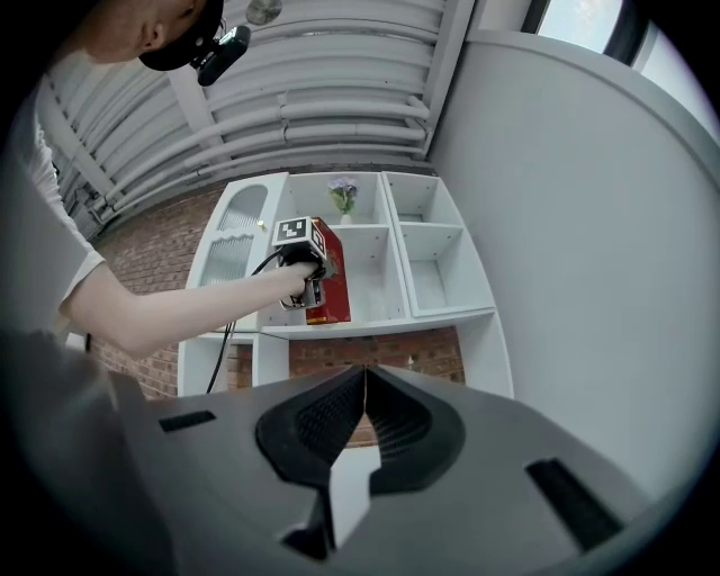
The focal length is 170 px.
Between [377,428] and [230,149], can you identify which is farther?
[230,149]

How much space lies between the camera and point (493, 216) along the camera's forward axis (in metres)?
0.77

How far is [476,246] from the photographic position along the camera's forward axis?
936 mm

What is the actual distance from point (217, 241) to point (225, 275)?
0.511ft

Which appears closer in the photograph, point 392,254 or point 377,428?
point 377,428

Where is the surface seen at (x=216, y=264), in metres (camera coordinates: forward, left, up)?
(0.448, 0.476, 0.059)

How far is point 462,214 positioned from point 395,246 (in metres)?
0.85

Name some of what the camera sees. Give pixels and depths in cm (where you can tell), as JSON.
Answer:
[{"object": "shelf board", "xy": [371, 327], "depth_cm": 43.8}, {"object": "book", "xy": [327, 288]}]

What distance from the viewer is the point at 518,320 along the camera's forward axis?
2.141 ft

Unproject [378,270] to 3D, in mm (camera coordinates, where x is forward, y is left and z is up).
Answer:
(752, -67, 56)

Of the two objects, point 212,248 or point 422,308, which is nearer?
point 212,248

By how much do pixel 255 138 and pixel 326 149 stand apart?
1.745 feet

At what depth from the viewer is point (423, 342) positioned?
0.70 meters

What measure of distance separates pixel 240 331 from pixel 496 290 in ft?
3.74

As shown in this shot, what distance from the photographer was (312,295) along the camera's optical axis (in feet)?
0.99

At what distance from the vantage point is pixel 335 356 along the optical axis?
0.66 meters

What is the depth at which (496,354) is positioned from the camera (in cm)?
43.9

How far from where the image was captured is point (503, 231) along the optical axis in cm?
71.5
